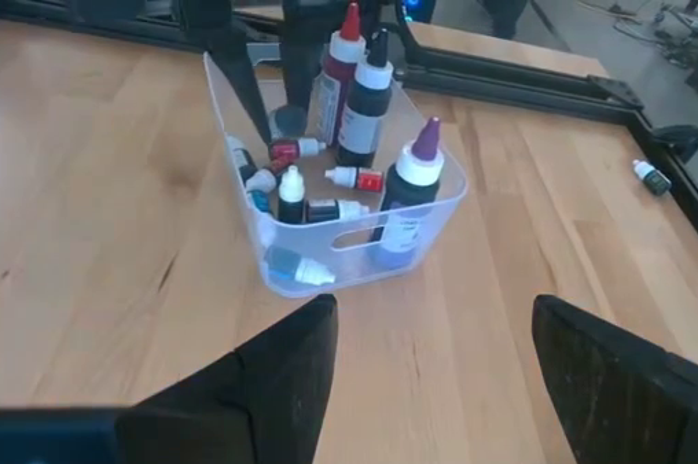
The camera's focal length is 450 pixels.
If the dark food coloring bottle at <367, 102> moves to the left, does it get farther from the gripper? Yes or no? Answer: yes
Tell me whether the dark food coloring bottle at <367, 102> needs to go down or up in the image to reach the small dark bottle at <291, 191>. Answer: down
Could you check whether the small dark bottle at <291, 191> is right or left of the gripper in this image? Answer: left
